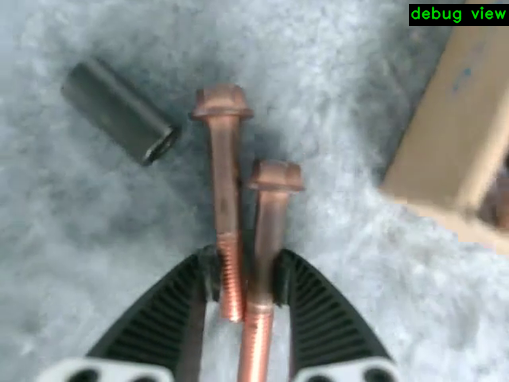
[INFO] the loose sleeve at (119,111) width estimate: 1.7 cm
